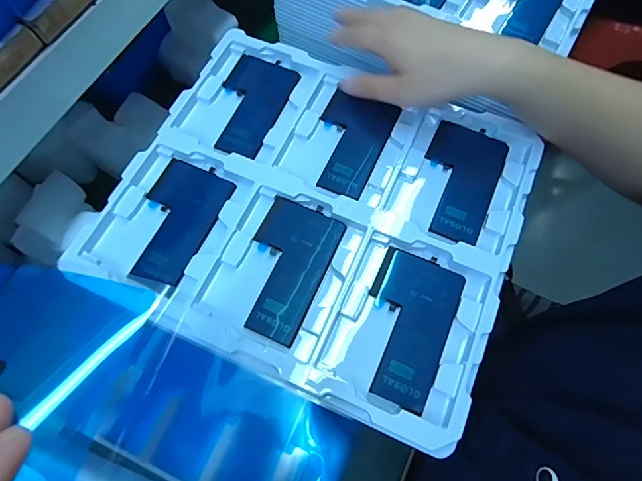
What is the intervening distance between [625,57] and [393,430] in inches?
44.71

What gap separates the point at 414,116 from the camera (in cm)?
36.3

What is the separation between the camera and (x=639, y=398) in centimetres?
19.9

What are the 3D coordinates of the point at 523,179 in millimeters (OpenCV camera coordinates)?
(173, -52, 338)

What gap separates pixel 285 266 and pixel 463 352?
0.148 metres

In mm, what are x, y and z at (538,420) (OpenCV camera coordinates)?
(129, 107, 235)

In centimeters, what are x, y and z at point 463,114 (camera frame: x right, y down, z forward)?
(13.0, -11.5, 36.2)

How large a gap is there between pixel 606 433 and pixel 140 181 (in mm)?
362

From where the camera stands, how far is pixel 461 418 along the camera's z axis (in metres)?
0.268

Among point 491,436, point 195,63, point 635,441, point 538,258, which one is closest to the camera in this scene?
point 635,441

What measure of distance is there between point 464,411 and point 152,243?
0.873 ft

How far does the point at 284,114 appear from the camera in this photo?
14.59 inches

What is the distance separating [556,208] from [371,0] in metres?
0.339

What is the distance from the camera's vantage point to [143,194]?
338 mm

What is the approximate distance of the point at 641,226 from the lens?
1.486ft

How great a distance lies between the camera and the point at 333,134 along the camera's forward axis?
36.6 cm

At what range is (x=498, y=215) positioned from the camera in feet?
1.086

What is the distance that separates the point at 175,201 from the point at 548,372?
308 mm

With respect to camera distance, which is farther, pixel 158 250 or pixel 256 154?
pixel 256 154

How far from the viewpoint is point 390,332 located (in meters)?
0.297

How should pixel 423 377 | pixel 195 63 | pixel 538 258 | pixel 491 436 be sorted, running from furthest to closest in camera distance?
pixel 538 258, pixel 195 63, pixel 423 377, pixel 491 436

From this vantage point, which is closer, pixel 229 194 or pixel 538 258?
pixel 229 194

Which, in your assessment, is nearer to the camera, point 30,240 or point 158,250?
point 158,250
